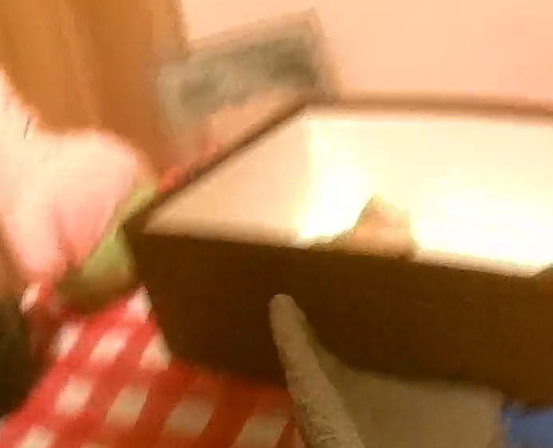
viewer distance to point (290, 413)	365 millimetres
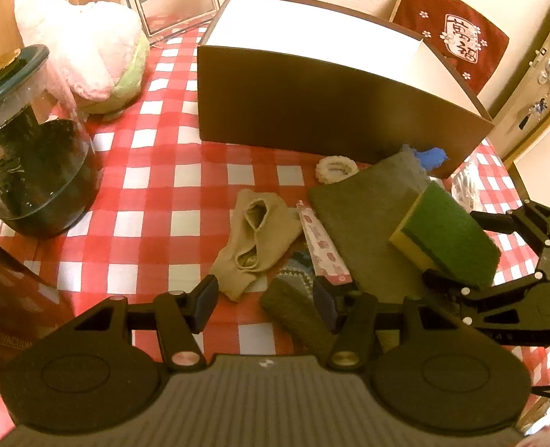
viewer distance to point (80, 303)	183 millimetres
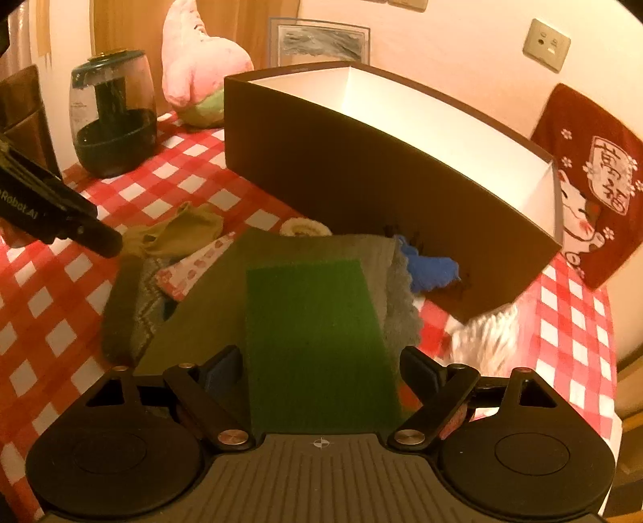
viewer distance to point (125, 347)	167 millimetres
